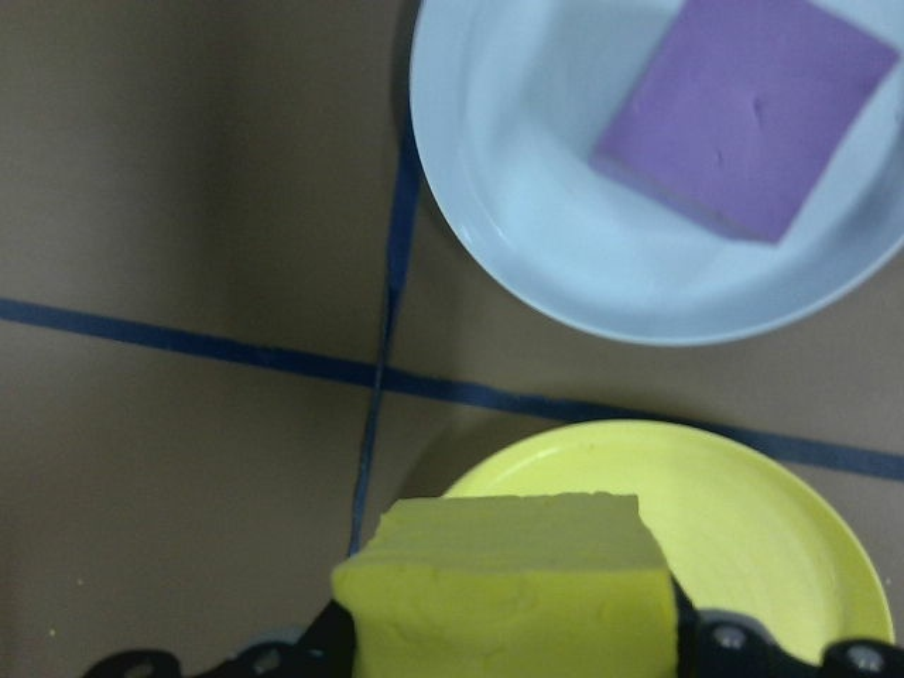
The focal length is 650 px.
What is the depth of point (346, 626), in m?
0.120
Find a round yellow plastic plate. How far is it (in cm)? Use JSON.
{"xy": [757, 547], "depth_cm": 26.4}
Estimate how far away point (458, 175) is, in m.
0.251
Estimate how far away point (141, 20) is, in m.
0.273
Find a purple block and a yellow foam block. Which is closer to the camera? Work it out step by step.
Purple block: pixel (732, 123), depth ≈ 19.7 cm
Yellow foam block: pixel (500, 586), depth ≈ 11.6 cm
Depths: 11.6 < 19.7
Answer: yellow foam block
